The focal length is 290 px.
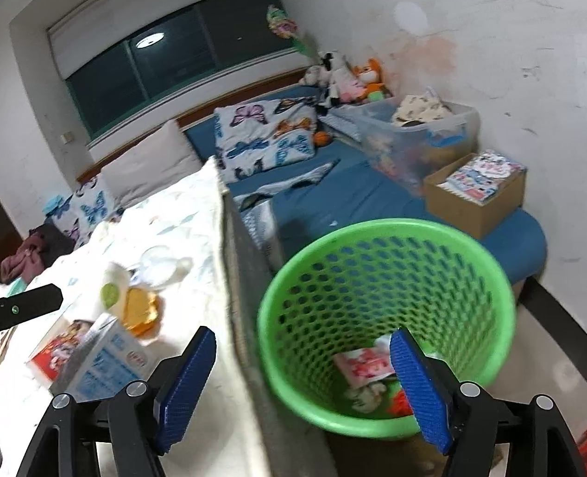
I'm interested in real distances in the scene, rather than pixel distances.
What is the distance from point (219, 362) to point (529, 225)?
0.84 metres

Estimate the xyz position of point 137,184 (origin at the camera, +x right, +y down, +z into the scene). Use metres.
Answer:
(-0.947, -0.338, 1.532)

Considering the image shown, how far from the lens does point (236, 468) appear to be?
147 mm

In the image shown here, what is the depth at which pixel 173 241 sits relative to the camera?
44.6 centimetres

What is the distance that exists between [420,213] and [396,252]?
0.48 metres

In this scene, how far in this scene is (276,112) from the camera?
1.52 metres

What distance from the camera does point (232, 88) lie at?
2105 mm

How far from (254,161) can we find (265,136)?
16.5 cm

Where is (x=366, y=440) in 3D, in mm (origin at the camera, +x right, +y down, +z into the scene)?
(111, 310, 351)

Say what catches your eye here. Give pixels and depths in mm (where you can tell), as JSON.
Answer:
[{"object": "blue bed", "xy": [347, 194], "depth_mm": 1002}, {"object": "clear storage bin", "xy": [416, 129]}, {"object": "cardboard box", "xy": [462, 211], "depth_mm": 647}, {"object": "pink wrapper", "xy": [363, 365], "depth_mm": 393}, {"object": "green mesh basket", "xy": [386, 324]}, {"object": "blue-white carton", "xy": [110, 365], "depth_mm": 201}]

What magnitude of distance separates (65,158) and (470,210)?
2.51 meters

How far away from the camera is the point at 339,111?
4.571 ft

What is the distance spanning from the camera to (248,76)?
2.08 metres

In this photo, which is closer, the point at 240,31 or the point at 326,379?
the point at 326,379

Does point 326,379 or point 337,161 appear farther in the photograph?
point 337,161

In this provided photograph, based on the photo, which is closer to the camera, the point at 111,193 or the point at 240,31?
the point at 111,193

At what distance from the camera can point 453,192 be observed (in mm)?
663

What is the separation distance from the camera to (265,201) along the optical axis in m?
1.18
